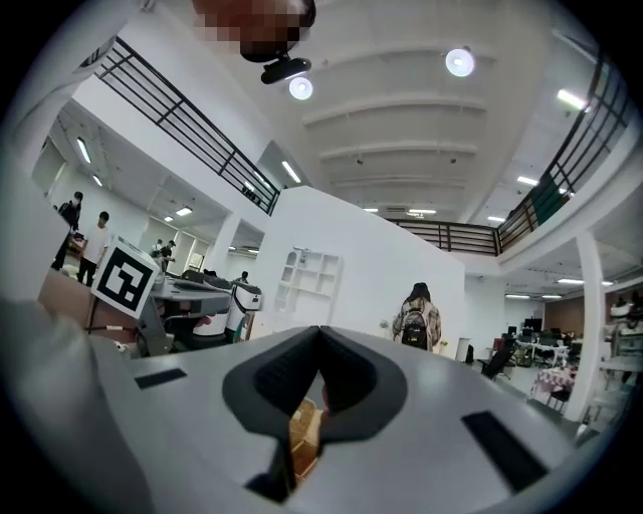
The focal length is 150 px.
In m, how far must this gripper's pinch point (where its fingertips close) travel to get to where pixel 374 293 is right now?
2.202

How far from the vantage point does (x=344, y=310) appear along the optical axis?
7.170 feet

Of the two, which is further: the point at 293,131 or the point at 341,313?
the point at 293,131

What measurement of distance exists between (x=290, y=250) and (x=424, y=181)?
5.277m

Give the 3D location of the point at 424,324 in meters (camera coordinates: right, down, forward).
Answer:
(0.963, 0.662, 1.189)

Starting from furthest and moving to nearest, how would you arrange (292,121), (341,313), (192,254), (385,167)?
(192,254) → (385,167) → (292,121) → (341,313)

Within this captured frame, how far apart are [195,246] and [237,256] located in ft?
7.836

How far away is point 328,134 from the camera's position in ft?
14.006

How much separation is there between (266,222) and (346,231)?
2.050m

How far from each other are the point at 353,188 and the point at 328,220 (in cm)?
421.7

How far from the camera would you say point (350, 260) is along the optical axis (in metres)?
2.418

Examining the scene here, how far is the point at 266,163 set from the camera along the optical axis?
493.6cm

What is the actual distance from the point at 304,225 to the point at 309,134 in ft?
12.452

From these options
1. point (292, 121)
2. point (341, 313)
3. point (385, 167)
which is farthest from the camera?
point (385, 167)

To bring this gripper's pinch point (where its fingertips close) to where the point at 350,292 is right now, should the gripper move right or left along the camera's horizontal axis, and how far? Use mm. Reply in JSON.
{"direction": "right", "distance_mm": 438}

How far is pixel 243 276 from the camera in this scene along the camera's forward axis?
385.7cm

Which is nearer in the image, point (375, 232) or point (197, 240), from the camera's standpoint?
point (375, 232)

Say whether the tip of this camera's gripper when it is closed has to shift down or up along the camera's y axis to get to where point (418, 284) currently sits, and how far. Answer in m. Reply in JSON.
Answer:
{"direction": "down", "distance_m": 0.310}

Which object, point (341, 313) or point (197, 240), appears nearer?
point (341, 313)

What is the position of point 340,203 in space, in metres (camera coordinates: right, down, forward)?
(0.361, -1.006, 2.888)

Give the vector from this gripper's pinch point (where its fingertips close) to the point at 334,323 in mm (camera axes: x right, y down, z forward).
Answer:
(194, 1002, 2070)

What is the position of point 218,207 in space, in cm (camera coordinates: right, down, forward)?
(-204.8, -93.5, 260.5)

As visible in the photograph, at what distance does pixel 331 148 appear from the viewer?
4.791m

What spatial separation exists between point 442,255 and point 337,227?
5.862 feet

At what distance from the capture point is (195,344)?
1.481 metres

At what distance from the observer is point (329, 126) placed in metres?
4.014

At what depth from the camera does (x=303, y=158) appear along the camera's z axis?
15.067 feet
